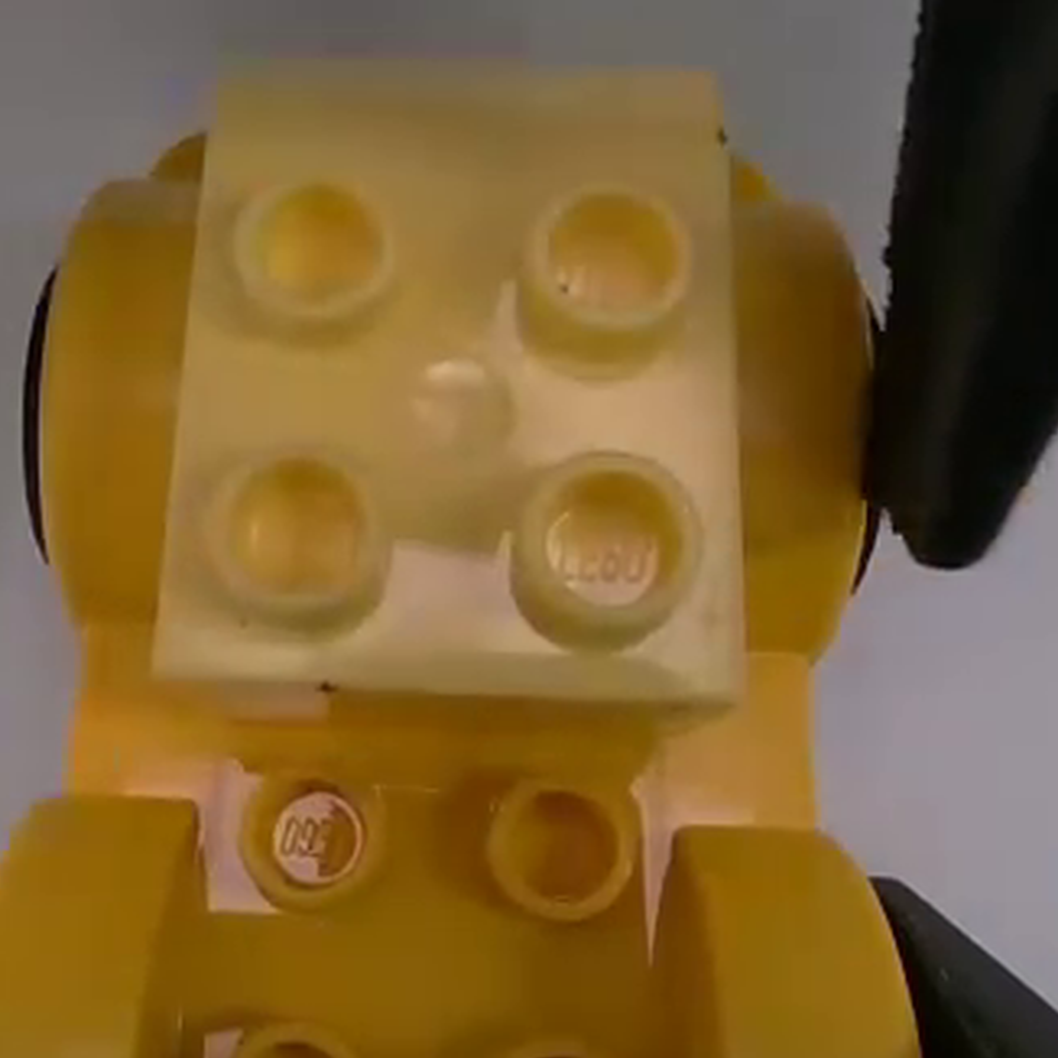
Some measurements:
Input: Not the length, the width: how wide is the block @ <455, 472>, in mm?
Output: 32 millimetres
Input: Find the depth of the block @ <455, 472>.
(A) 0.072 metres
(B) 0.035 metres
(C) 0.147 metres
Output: A
